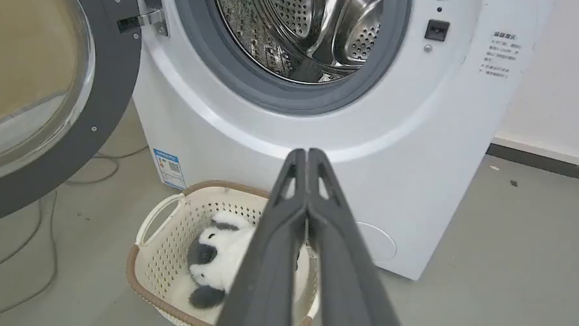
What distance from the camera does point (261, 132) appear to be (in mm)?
551

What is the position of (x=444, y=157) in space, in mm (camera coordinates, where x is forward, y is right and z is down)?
(418, 208, -7)

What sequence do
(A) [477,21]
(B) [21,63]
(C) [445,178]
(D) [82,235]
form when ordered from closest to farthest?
(A) [477,21] < (B) [21,63] < (C) [445,178] < (D) [82,235]

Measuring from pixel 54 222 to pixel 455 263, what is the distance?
89.6 cm

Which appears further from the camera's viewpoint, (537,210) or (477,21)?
(537,210)

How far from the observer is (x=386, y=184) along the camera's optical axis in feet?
1.60

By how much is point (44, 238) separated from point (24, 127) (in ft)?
1.47

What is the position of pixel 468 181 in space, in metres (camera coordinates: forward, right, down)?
(0.427, 0.246, 0.025)

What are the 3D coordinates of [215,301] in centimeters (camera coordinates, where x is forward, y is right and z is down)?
(56.1, -12.6, 23.5)

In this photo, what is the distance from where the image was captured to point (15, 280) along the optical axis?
0.63 meters

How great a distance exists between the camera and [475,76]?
1.111 ft

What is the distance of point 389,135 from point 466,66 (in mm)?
141

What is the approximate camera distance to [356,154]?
483 mm

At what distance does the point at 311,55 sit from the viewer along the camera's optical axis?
0.83 metres

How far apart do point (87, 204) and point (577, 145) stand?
1249 mm

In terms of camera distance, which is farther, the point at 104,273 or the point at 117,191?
the point at 117,191

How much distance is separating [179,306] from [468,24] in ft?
1.98

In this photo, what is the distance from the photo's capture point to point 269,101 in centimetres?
50.6

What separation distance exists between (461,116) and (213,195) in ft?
1.48

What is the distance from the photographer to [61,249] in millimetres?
686

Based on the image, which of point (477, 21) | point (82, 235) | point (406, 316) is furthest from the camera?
point (82, 235)

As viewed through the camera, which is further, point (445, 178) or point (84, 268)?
point (84, 268)

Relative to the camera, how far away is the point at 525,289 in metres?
0.62
